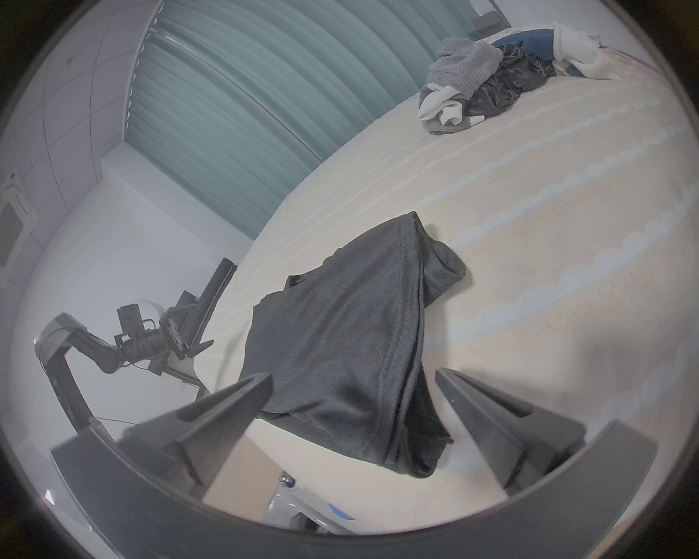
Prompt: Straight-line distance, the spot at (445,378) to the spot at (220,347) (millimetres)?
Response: 633 mm

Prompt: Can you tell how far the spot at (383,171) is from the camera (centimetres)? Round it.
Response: 34 cm

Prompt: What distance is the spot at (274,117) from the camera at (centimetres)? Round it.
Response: 121 cm

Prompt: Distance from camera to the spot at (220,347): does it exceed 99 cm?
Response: Nope

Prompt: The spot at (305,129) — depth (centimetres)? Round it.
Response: 129 cm

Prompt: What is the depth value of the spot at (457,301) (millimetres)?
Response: 122 mm

